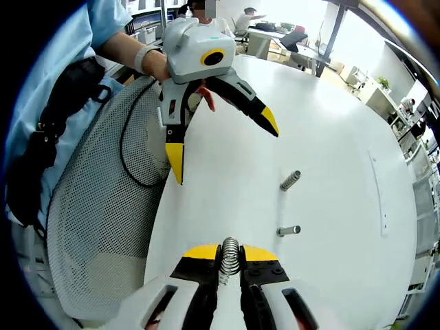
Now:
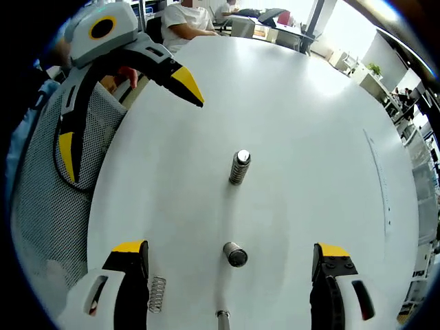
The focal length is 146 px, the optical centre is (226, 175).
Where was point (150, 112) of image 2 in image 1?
[212, 128]
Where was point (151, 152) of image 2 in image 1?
[221, 162]
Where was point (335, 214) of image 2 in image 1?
[342, 209]
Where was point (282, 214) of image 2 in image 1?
[310, 208]
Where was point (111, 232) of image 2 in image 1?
[187, 224]
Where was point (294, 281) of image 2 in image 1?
[319, 254]
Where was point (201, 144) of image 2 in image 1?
[259, 159]
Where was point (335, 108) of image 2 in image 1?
[344, 131]
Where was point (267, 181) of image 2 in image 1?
[301, 186]
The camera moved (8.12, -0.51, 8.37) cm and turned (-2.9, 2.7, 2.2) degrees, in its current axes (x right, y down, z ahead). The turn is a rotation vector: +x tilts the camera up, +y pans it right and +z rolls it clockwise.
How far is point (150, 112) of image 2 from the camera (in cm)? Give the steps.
Match in image 1: (212, 128)
Lens distortion: too large to triangulate
Depth by eye: about 21.1 cm
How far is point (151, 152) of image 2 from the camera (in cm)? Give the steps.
Match in image 1: (221, 162)
Lens distortion: too large to triangulate
Depth by eye: about 18.3 cm
